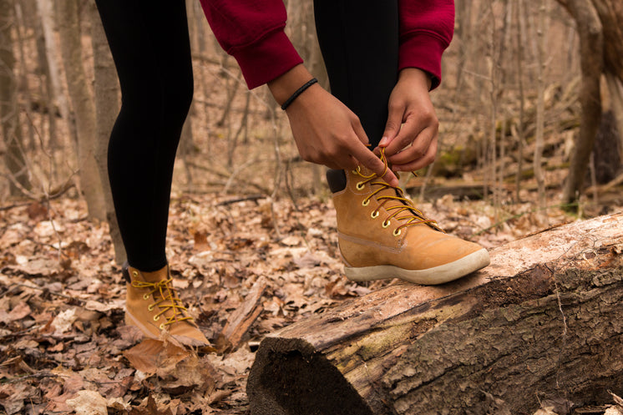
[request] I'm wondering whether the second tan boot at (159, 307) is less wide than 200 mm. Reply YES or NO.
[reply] YES.
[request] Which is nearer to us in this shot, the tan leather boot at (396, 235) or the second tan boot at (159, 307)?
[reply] The tan leather boot.
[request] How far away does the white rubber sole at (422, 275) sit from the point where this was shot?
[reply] 1003 mm.
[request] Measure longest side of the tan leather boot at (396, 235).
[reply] 294 mm.
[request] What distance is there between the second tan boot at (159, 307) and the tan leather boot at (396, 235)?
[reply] 527 mm.
